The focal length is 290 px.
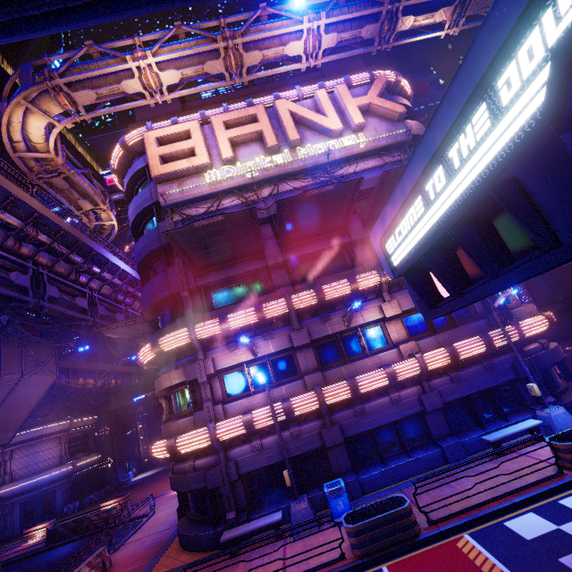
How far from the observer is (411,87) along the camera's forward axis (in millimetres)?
57375

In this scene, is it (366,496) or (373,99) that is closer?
(366,496)

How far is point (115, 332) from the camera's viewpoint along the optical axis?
21.2 metres

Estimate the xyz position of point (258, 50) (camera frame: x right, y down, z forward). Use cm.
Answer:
(-163, -1406, 1708)

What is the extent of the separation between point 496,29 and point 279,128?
58.7 feet

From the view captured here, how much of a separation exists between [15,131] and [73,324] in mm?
12894

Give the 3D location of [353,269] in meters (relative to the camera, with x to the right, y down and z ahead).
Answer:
(3.74, -0.92, 15.84)

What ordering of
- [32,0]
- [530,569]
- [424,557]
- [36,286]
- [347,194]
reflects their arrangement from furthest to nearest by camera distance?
[36,286] > [347,194] > [424,557] > [530,569] > [32,0]

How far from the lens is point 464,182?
260 centimetres

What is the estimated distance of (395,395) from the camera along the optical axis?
44.7ft

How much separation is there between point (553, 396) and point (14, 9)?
820 inches

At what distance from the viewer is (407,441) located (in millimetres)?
13734

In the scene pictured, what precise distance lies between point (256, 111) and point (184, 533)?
22.4 meters

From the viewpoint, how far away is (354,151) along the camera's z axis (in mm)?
17125

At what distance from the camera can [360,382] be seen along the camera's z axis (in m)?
13.2

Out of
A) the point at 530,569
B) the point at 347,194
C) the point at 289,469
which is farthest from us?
the point at 347,194

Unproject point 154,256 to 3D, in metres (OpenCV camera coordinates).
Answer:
(-7.87, -1.79, 17.08)

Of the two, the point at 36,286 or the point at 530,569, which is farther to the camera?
the point at 36,286

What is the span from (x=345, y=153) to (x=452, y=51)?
82800 mm

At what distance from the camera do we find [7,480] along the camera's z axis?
2803 cm

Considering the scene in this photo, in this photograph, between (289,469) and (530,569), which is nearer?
(530,569)

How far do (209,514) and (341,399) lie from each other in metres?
8.00

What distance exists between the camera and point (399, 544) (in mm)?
8641
